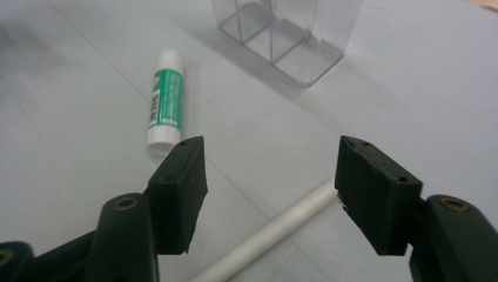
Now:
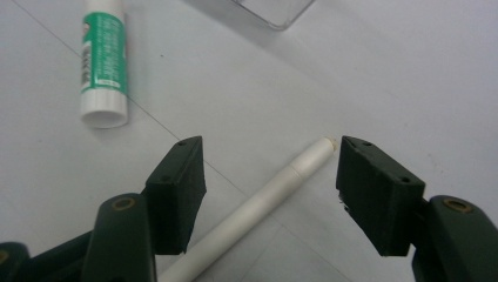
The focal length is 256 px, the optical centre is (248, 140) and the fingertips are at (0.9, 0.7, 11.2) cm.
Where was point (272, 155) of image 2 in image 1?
[292, 188]
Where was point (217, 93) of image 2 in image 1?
[251, 134]
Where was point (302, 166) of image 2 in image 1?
[317, 198]
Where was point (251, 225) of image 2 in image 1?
[271, 244]
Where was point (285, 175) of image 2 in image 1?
[303, 205]
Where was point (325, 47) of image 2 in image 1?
[342, 102]
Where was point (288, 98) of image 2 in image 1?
[308, 142]
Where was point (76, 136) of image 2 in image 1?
[139, 161]
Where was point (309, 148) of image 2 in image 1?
[323, 184]
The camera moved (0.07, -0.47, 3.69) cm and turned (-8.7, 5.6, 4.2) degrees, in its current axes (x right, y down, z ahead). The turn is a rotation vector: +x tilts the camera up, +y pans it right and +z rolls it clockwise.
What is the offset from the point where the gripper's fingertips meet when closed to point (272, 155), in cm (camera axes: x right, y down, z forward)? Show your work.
Match in image 1: (292, 188)
Lens distortion: small
Corrected for the turn = (292, 188) rotated by (8.7, -5.6, -4.2) degrees = (268, 146)
Disparity in y = 146 - 155 = -9 px, too small to triangulate
Depth by eye ≈ 15.6 cm
Right of the camera = (x - centre x) * depth / focal length = (272 - 248) * 15.6 / 256 = 1.5 cm
Down from the camera = (y - centre y) * depth / focal length = (155 - 140) * 15.6 / 256 = 0.9 cm
From the fingertips = (right, down, depth) - fingertips = (1.5, 0.9, 15.6) - (0.9, 0.7, 11.2) = (0.6, 0.2, 4.4) cm
Would closing now pinch that exact spot? no
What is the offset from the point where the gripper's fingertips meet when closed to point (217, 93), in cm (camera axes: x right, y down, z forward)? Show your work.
Match in image 1: (251, 134)
Lens distortion: small
Corrected for the turn = (251, 134) rotated by (8.7, -5.6, -4.2) degrees = (224, 95)
Disparity in x = 224 - 217 = 7 px, too small to triangulate
Depth by eye ≈ 17.0 cm
Right of the camera = (x - centre x) * depth / focal length = (217 - 248) * 17.0 / 256 = -2.1 cm
Down from the camera = (y - centre y) * depth / focal length = (93 - 140) * 17.0 / 256 = -3.1 cm
From the fingertips = (right, down, depth) - fingertips = (-2.1, -3.1, 17.0) - (0.9, 0.7, 11.2) = (-3.0, -3.8, 5.8) cm
Would closing now pinch that exact spot? no
